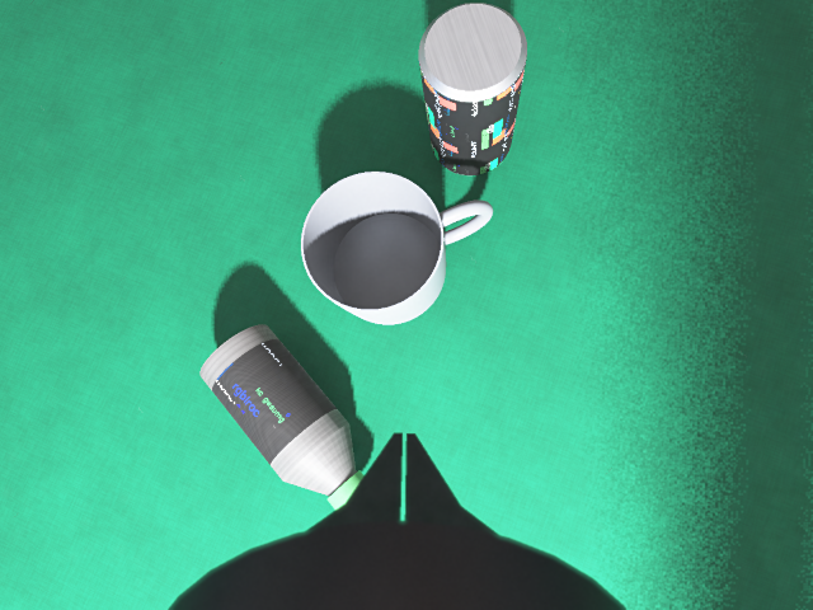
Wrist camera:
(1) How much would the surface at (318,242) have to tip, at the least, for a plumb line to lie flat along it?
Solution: About 1°.
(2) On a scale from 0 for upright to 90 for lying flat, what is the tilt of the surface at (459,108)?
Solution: About 0°.
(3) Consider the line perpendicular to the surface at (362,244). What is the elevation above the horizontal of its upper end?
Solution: About 90°.
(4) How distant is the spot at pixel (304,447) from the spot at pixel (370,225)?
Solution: About 18.3 cm.
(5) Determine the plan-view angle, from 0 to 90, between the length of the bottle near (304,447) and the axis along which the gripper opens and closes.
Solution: About 47°.
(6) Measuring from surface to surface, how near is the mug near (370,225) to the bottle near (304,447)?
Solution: About 5.2 cm.
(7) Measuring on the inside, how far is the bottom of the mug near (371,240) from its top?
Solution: About 7.8 cm.
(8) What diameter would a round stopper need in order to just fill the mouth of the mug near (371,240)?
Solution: About 9.2 cm.
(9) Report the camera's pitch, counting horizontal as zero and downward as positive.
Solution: About 79°.
